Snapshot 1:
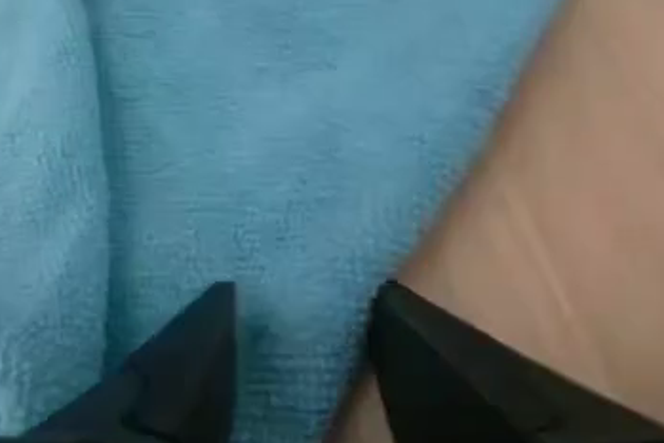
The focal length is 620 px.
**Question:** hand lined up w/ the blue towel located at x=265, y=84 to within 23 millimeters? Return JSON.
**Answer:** {"value": false}

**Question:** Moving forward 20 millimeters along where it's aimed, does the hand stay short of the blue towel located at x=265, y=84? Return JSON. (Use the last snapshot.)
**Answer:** {"value": true}

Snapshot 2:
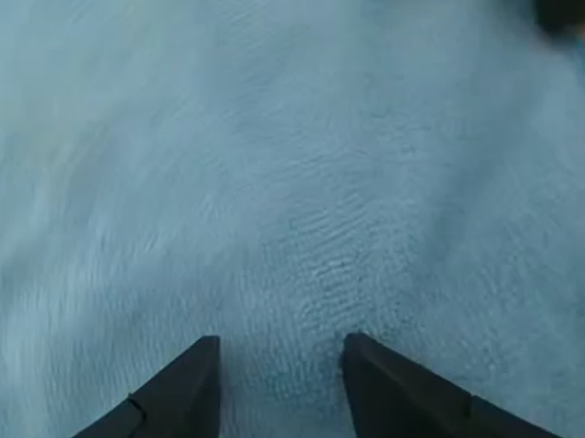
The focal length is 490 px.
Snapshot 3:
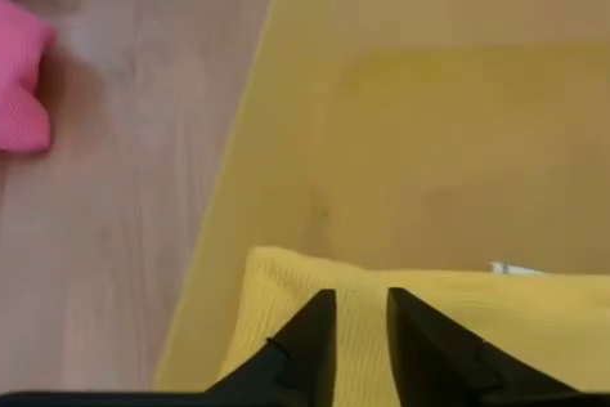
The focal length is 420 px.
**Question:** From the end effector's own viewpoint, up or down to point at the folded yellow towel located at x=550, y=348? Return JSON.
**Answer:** {"value": "down"}

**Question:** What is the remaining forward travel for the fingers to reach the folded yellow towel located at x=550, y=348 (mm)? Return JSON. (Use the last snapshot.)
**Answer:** {"value_mm": 21}

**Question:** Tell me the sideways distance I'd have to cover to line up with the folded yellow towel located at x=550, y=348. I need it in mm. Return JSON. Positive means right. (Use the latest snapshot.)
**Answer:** {"right_mm": 66}

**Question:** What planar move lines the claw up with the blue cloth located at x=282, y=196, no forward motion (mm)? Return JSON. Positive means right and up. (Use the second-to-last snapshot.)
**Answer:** {"right_mm": -1, "up_mm": 33}

